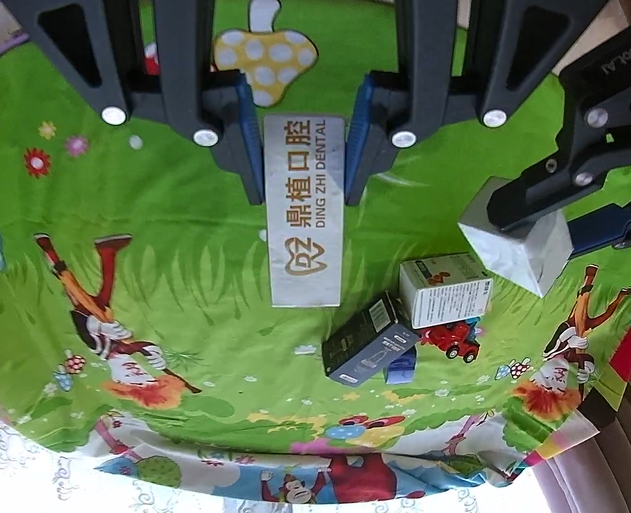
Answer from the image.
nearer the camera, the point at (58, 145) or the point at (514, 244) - the point at (514, 244)
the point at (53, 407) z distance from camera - 253mm
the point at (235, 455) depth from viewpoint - 394mm
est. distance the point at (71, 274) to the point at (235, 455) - 351mm
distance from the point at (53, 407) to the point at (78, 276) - 204mm
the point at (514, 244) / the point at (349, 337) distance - 177mm
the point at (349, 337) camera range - 258mm
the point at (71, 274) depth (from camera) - 229mm
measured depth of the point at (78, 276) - 232mm
